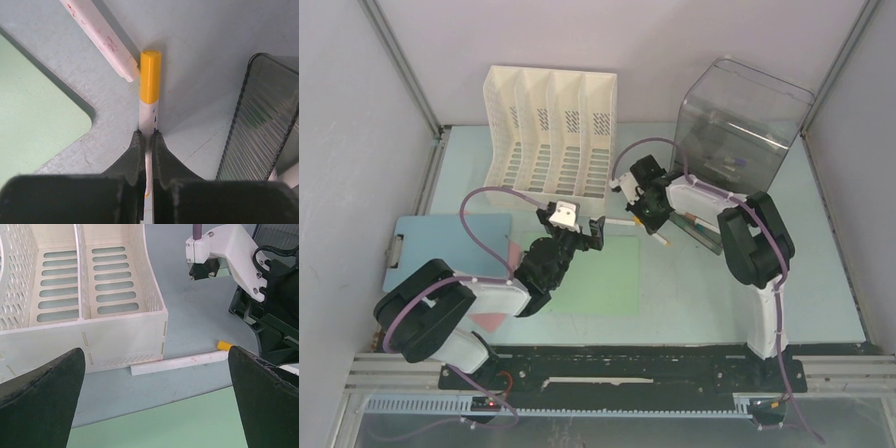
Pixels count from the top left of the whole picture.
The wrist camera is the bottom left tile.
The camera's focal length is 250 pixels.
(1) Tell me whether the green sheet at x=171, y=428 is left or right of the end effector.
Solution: right
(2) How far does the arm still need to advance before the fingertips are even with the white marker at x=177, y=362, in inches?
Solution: around 3.0 inches
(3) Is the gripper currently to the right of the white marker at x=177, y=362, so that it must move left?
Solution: no
